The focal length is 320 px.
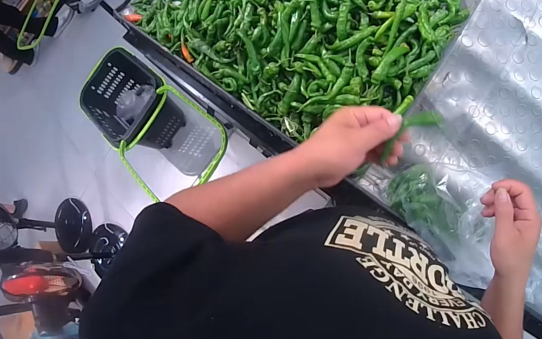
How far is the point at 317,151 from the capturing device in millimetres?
346

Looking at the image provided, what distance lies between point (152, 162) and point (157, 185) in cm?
12.5

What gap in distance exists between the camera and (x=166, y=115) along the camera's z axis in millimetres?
1432

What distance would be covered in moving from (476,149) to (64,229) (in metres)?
2.147

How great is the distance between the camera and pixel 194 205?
0.381m

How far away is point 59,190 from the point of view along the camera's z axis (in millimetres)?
1801

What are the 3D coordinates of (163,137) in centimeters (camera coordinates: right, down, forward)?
(-54.8, -15.6, 155.6)

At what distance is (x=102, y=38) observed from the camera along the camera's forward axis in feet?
6.231

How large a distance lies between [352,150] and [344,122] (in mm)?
36

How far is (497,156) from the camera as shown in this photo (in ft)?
1.519

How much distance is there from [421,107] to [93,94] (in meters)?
1.533

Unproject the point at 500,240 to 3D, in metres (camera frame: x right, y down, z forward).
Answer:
(0.264, 0.089, 0.296)

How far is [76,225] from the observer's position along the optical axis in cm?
170.3

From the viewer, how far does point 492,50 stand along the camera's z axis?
421mm

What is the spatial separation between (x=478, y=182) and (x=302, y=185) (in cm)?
28.3

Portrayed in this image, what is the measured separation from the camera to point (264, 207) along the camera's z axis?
0.358 m

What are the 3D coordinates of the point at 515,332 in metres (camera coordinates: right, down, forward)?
(0.337, 0.245, 0.309)
